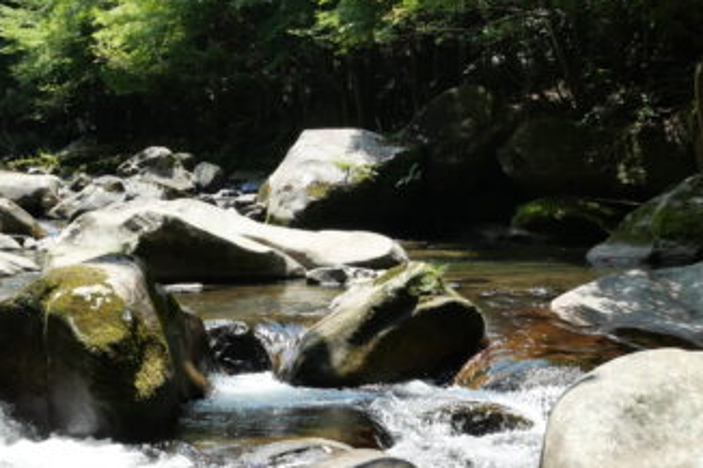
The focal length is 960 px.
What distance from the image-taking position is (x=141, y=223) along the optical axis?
11511mm

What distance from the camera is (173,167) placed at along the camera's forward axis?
23040 mm

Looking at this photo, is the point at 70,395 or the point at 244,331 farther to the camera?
the point at 244,331

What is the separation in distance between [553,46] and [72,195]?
421 inches

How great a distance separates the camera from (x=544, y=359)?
7408 millimetres

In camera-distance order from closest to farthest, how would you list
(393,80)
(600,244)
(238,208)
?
(600,244)
(238,208)
(393,80)

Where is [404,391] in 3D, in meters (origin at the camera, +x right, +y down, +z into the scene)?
(0.38, 1.14, 7.04)

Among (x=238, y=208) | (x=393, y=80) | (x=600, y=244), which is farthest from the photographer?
(x=393, y=80)

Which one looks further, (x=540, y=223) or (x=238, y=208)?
(x=238, y=208)

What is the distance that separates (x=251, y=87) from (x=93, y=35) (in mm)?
4638

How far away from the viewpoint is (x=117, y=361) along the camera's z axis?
5.97 m

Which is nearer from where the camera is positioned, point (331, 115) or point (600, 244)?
point (600, 244)

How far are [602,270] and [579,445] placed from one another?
7.13 metres

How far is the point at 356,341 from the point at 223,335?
4.30 feet

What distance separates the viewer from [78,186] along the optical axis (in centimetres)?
2184

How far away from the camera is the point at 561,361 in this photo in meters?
7.35

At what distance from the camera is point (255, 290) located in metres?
11.0

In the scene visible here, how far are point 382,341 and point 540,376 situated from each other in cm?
118

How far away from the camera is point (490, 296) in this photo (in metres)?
10.1

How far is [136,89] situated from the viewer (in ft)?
87.2

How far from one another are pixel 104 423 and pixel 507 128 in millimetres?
11668

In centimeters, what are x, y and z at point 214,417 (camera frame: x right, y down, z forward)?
(-92, 123, 648)

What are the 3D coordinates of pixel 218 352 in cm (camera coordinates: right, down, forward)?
(-109, 97, 789)
